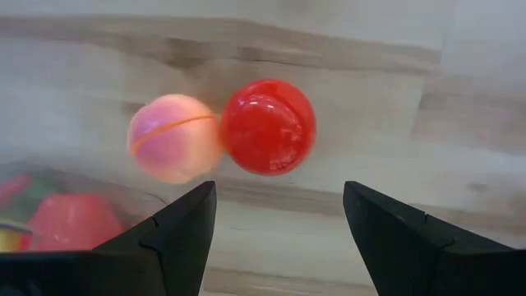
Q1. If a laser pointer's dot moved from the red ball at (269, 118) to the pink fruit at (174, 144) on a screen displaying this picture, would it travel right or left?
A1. Left.

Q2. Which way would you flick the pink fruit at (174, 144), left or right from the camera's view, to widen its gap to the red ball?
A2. Left.

